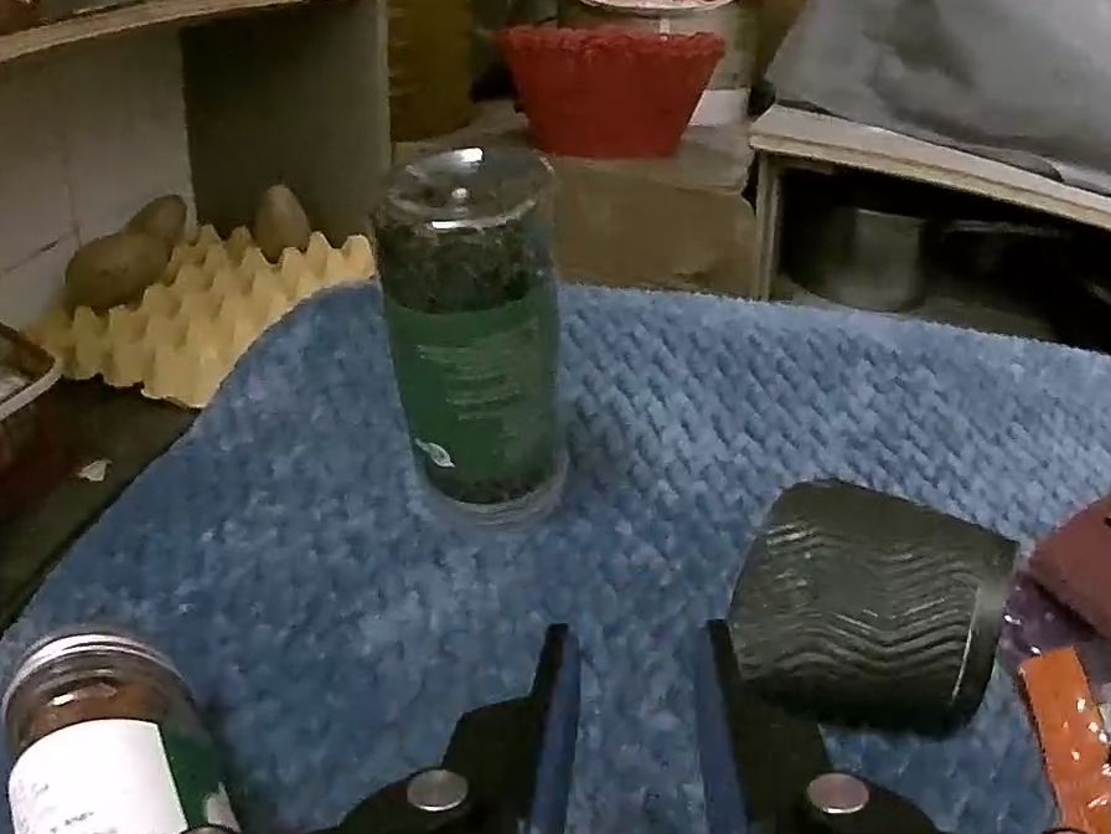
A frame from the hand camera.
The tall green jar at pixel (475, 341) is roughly 5.3 centimeters across.
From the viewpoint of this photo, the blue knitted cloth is 25.0 centimeters away.
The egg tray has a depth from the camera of 55.8 centimeters.
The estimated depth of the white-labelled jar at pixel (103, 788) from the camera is 11.9 centimeters.
